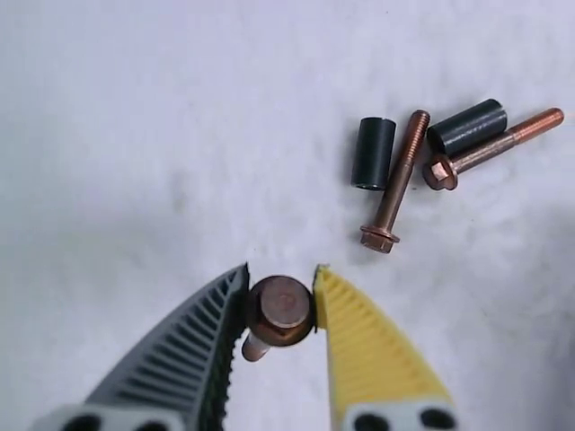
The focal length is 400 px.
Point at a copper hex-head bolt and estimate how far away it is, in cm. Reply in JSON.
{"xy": [442, 171], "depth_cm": 19.7}
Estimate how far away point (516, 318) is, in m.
0.209
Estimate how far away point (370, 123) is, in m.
0.200
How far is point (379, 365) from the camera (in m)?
0.091
